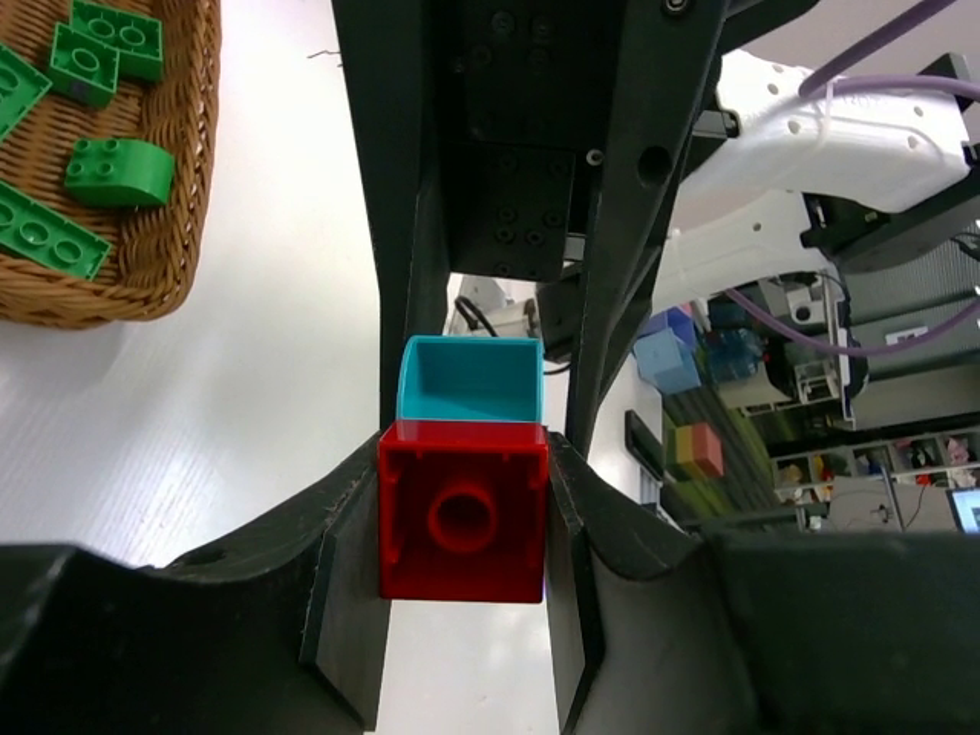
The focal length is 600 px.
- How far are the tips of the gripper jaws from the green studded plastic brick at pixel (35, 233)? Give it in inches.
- 11.6 inches
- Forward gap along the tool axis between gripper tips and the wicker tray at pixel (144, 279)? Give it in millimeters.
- 171 millimeters
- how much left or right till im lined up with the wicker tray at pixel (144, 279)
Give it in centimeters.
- left by 18.7 centimeters
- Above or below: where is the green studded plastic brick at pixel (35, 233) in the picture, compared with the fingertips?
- above
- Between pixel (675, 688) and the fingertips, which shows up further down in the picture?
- pixel (675, 688)
